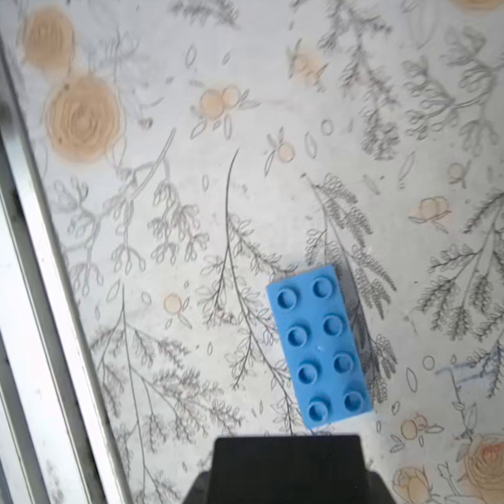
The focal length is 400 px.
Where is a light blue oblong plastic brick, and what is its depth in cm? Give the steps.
Position in the image: (320, 343)
Edge pixels: (284, 357), (353, 337)
Size in pixels = sqrt((353 - 284)^2 + (357 - 337)^2) = 72 px
Actual size: about 3.2 cm
Depth = focal length * actual size / size in pixels = 400 * 3.2 / 72 = 17.8 cm
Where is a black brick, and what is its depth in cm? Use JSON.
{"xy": [288, 465], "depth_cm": 8.0}
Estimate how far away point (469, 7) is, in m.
0.188
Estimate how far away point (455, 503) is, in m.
0.197
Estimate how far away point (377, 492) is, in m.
0.084
